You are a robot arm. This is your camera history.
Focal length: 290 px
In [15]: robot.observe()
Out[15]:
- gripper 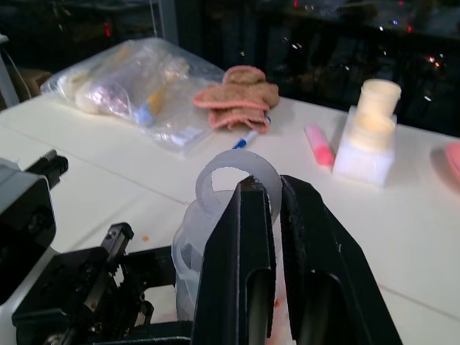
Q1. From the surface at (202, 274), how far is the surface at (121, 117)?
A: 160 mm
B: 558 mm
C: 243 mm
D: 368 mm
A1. B

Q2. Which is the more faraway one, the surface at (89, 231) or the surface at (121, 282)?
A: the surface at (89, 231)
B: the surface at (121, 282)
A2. A

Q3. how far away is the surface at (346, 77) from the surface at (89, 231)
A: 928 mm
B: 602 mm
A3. A

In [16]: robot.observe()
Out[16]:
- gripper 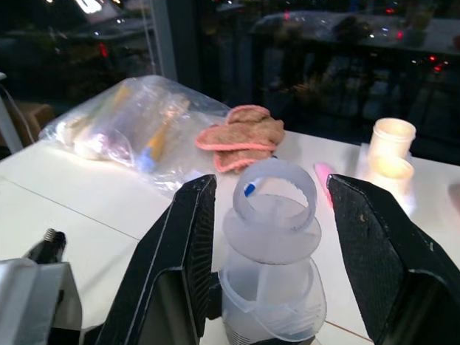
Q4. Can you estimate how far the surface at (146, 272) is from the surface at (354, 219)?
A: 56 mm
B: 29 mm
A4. A

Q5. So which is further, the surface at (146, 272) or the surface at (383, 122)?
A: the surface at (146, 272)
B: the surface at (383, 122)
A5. B

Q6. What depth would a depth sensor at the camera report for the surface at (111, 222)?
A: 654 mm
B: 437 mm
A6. B

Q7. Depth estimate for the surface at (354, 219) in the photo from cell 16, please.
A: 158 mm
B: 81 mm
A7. B

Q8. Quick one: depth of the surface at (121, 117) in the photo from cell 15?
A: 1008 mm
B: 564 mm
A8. B

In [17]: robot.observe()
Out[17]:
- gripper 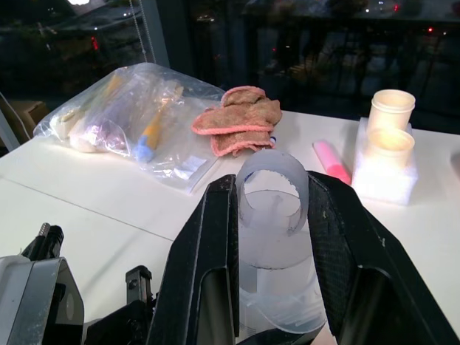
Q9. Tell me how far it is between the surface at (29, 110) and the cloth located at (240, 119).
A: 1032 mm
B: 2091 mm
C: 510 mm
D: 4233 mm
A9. A

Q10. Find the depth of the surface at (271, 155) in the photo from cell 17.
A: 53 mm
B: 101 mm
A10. B

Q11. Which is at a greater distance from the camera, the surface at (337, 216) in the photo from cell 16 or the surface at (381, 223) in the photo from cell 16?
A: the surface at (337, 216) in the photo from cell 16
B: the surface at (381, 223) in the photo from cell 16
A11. A

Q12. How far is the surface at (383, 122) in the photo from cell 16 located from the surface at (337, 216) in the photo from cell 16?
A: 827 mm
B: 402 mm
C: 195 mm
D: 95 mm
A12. B

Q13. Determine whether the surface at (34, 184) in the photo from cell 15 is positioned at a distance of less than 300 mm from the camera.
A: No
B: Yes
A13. B

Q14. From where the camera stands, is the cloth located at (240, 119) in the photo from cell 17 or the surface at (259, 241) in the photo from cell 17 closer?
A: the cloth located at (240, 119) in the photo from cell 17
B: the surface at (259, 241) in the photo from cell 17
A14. B

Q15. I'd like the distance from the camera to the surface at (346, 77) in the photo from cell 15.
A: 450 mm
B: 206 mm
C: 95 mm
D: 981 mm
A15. D

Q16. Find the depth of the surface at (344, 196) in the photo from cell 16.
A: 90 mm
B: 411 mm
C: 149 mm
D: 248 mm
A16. A

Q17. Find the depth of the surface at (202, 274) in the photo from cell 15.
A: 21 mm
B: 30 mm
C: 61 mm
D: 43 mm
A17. C

